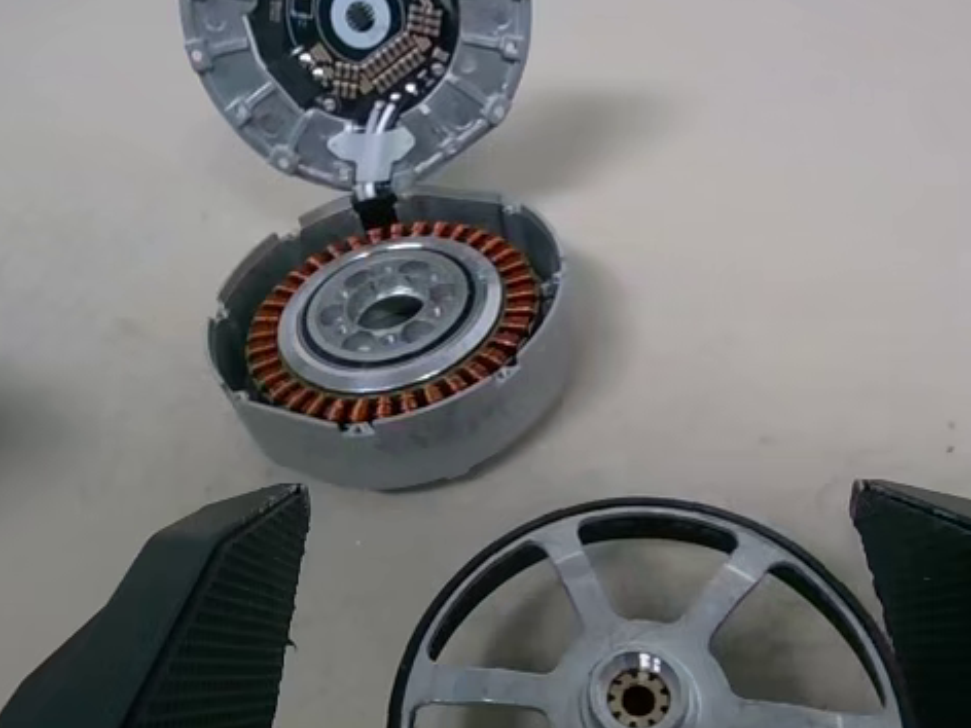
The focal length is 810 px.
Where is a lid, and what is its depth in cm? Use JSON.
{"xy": [361, 48], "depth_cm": 21.6}
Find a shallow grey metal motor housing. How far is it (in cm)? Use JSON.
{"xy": [439, 443], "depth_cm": 18.1}
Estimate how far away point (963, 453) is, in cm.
17.1
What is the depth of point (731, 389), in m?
0.19
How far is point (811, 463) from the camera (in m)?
0.18
